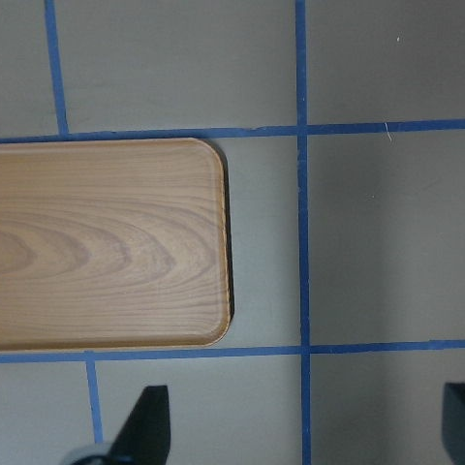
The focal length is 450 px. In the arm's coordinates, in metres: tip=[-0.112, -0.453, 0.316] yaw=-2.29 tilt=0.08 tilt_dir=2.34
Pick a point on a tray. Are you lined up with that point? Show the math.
Tray: at (92, 242)
Spot straight below the gripper: (281, 233)
Offset right in the picture ~ -0.201 m
Offset up in the picture ~ -0.009 m
Picture right, in the arm's axes = (cos(yaw), sin(yaw)) = (cos(-2.29), sin(-2.29)) = (-0.659, -0.752)
Picture up, in the arm's axes = (-sin(yaw), cos(yaw)) = (0.752, -0.659)
Move = offset right * picture right + offset up * picture up = -0.201 * (-0.659, -0.752) + (-0.009) * (0.752, -0.659) = (0.126, 0.157) m
Target = tip + move = (-0.112, -0.453) + (0.126, 0.157) = (0.014, -0.296) m
Distance to move = sqrt(0.126**2 + 0.157**2) = 0.201 m
Lined up (within 0.02 m)? 0.201 >= 0.02, so no
